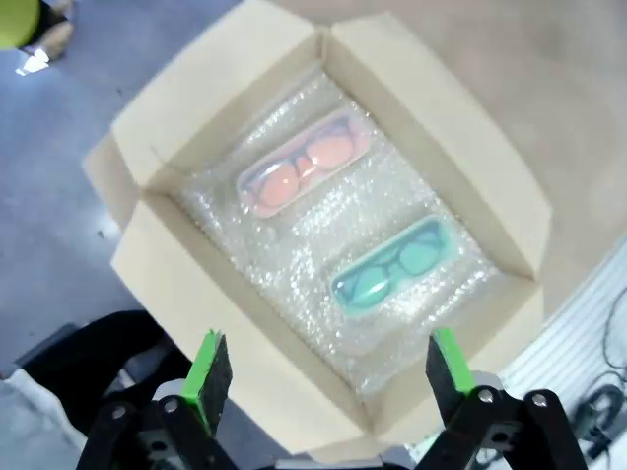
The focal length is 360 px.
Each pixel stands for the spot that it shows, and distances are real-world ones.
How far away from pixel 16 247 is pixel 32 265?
150 millimetres

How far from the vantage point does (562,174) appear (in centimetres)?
41.6

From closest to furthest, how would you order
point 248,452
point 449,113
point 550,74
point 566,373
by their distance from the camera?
1. point 449,113
2. point 550,74
3. point 566,373
4. point 248,452

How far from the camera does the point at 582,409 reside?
22.50 inches

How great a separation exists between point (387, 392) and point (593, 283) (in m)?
0.543

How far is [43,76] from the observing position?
1.328 metres

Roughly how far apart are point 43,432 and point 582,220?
0.982 m

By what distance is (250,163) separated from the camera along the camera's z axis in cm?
42.3

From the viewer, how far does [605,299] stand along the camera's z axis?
22.79 inches

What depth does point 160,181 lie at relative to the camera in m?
0.350

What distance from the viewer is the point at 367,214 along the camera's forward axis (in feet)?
1.395

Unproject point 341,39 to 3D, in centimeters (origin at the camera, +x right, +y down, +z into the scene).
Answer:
(3.2, -22.6, 37.1)

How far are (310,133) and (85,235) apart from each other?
1391 mm

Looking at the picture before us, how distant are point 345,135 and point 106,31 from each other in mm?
1621

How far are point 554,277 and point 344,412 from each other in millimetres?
350

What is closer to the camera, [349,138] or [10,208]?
[349,138]

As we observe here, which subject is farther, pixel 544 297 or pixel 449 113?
pixel 544 297

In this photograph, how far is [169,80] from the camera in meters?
0.347

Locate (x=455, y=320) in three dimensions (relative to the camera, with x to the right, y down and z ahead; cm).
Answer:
(17.4, 10.4, 40.5)

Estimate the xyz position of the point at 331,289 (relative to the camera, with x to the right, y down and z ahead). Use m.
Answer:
(0.021, 0.061, 0.399)

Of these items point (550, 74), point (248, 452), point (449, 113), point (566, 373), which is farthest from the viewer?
point (248, 452)

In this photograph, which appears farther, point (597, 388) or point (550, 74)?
point (597, 388)

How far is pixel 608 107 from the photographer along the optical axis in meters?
0.405
